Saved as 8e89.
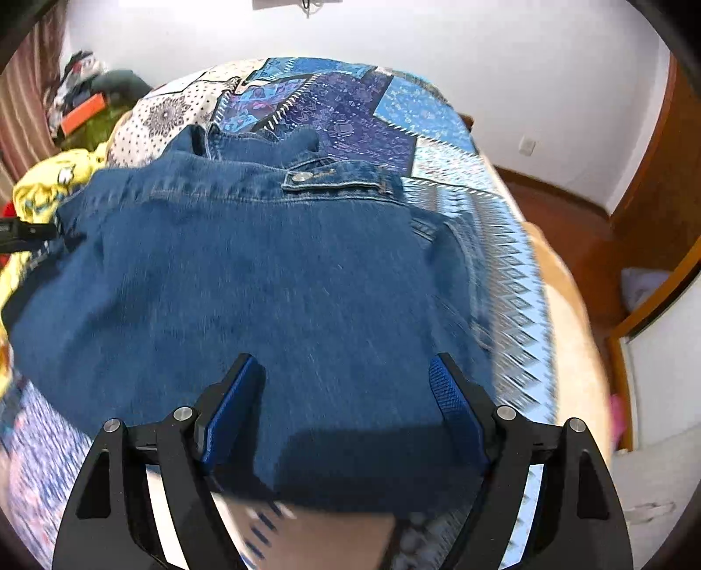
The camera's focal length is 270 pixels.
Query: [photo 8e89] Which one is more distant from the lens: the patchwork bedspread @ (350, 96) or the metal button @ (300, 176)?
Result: The patchwork bedspread.
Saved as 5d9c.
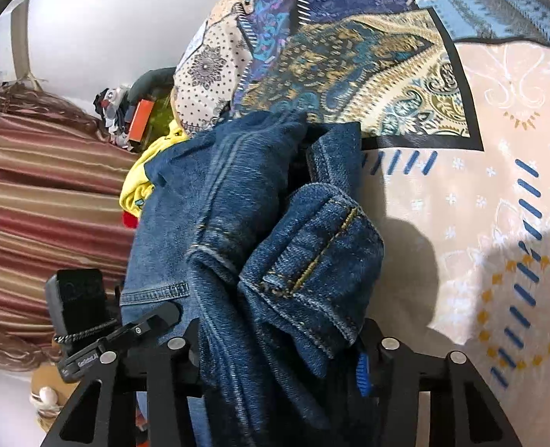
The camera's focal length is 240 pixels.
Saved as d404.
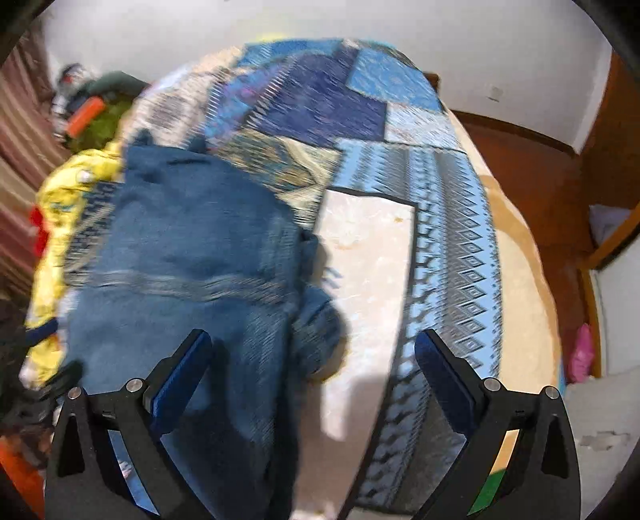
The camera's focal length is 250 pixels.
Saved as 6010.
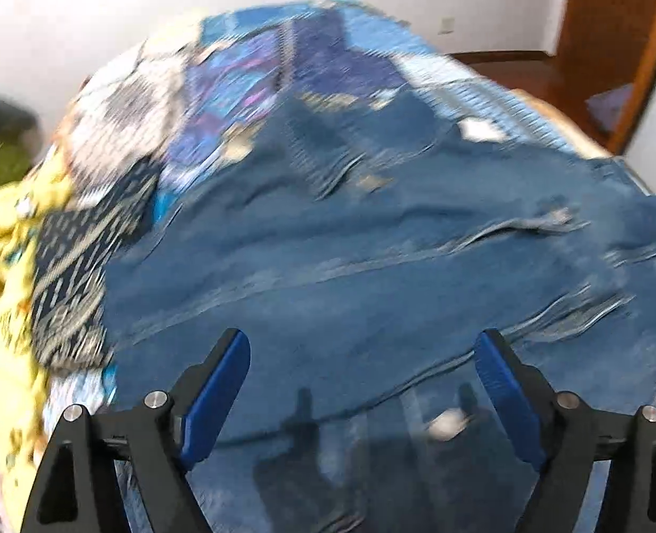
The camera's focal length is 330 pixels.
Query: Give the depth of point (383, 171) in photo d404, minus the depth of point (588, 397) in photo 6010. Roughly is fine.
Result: 13 cm.
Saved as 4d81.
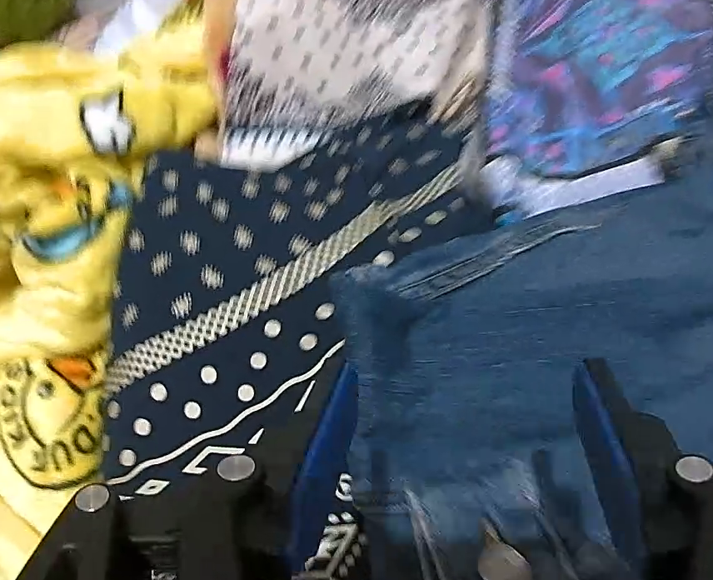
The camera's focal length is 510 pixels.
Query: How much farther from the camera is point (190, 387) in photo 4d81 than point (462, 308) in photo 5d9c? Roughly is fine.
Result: 16 cm.
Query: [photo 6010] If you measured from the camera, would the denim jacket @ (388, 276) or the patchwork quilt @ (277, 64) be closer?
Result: The denim jacket.
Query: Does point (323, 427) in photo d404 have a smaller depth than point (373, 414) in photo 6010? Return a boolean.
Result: True
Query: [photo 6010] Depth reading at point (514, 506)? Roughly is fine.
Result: 11 cm.
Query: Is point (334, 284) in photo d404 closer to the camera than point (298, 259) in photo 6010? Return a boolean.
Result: True
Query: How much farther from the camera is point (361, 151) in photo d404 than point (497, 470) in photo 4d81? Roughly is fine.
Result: 12 cm.
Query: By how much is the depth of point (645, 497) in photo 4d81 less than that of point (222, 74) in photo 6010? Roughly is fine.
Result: 38 cm.
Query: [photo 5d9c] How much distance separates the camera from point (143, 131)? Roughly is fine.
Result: 129 cm.
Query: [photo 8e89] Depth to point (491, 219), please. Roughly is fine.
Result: 23 cm.
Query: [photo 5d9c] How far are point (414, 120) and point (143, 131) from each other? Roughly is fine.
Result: 159 cm.
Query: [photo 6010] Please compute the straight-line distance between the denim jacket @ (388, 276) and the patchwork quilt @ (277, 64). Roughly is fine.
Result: 38 cm.
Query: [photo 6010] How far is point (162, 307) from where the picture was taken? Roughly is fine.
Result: 24 cm.
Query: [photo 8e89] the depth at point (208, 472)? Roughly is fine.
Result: 6 cm.
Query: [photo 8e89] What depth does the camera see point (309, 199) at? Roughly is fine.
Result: 18 cm.
